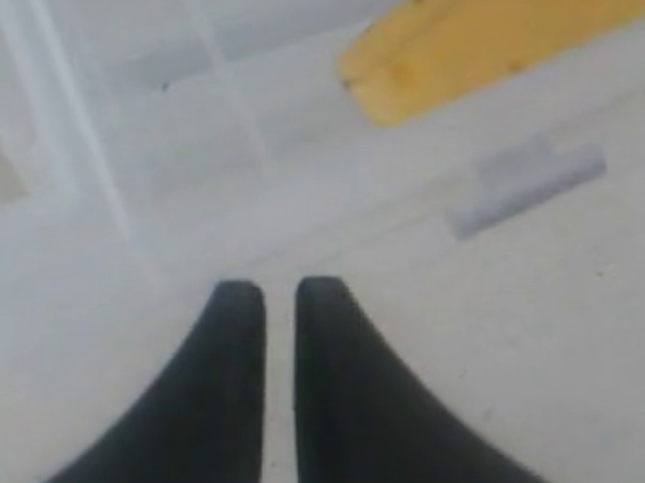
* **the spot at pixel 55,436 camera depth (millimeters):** 313
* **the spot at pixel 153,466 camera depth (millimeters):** 73
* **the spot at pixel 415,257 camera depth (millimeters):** 340
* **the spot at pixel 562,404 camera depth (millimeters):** 324
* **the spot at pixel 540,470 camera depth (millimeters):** 316
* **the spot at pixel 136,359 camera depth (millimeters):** 323
